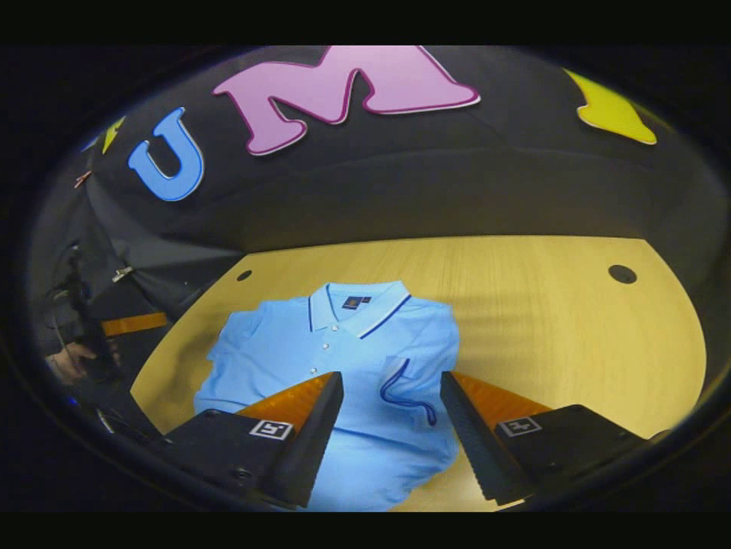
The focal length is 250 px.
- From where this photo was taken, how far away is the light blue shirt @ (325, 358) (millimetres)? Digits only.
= 344
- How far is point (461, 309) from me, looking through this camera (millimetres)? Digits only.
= 342
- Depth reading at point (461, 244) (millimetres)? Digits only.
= 476
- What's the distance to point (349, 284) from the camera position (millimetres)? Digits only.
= 496
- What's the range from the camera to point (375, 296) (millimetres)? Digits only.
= 410
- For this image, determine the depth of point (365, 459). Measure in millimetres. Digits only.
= 205
